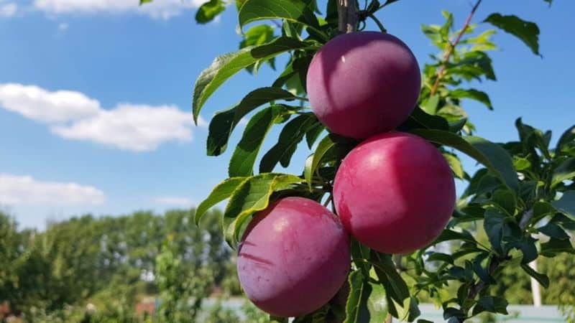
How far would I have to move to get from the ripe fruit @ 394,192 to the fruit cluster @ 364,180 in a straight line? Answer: about 14 millimetres
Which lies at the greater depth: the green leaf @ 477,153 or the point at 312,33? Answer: the point at 312,33
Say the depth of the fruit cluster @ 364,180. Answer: about 323 millimetres
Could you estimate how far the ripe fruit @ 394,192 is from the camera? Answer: about 317 millimetres
